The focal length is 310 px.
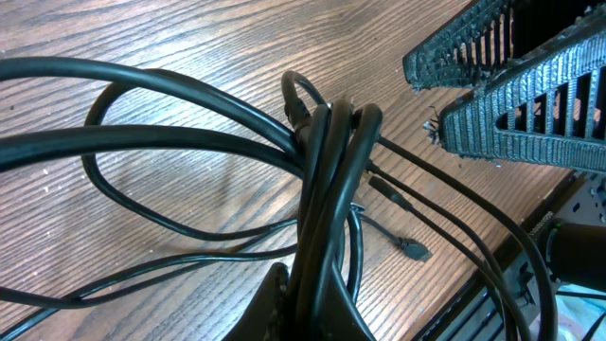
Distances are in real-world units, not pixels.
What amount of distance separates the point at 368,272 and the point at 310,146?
8.78 inches

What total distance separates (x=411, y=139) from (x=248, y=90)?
0.536 feet

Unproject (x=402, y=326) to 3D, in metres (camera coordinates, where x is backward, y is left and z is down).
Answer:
(-0.291, -0.094, 0.148)

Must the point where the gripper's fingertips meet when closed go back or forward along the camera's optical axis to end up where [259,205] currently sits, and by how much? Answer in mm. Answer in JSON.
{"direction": "forward", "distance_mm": 147}

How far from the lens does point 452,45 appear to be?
0.492 ft

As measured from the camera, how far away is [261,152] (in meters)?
0.096

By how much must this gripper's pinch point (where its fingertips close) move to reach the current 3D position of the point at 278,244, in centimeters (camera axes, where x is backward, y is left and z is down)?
(-15.1, 1.9, 2.5)

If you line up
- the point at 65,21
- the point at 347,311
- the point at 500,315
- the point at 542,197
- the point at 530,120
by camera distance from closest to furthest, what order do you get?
the point at 347,311 < the point at 530,120 < the point at 65,21 < the point at 500,315 < the point at 542,197

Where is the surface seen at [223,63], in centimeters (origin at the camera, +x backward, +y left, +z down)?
(-23.4, 6.1, -8.2)

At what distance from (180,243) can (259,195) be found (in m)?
0.067

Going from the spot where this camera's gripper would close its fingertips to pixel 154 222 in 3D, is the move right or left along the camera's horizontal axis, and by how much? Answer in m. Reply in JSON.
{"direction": "left", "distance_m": 0.103}

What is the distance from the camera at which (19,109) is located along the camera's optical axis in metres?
0.186

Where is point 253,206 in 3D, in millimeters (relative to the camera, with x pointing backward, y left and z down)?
(-240, 39, 27)

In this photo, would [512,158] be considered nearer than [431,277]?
Yes

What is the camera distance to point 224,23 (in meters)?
0.235

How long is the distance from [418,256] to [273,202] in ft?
0.511

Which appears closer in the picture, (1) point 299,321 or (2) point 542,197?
(1) point 299,321

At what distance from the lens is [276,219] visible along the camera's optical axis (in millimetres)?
246

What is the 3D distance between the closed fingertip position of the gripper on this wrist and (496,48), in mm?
144

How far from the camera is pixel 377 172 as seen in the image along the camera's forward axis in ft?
0.932

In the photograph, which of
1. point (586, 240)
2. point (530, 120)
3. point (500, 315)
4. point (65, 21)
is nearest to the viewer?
point (530, 120)

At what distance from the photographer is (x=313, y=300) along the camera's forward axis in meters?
0.070

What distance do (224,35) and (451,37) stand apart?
0.533 feet

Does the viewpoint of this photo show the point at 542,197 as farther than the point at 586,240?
Yes

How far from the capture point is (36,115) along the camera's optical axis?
18.9 centimetres

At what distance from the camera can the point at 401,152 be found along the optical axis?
0.970 ft
